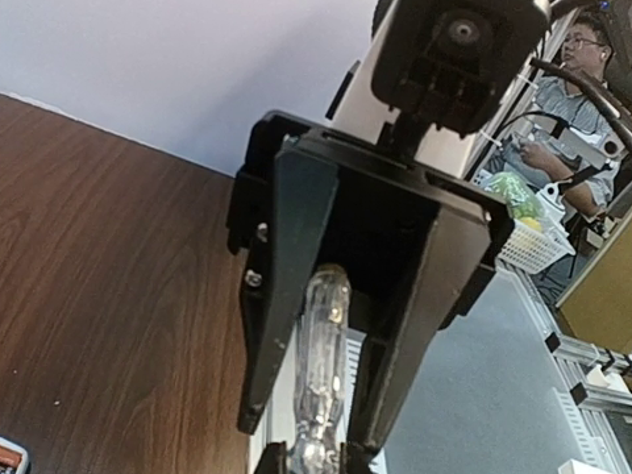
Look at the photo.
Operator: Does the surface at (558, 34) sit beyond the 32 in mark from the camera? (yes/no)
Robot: No
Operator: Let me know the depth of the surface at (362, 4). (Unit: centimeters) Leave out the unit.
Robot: 56.8
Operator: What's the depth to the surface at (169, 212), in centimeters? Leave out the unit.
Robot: 52.3
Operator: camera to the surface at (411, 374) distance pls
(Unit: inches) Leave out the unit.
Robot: 4.2
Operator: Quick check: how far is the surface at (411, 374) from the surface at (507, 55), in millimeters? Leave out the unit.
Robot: 86
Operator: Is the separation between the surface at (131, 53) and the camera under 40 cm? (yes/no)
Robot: No
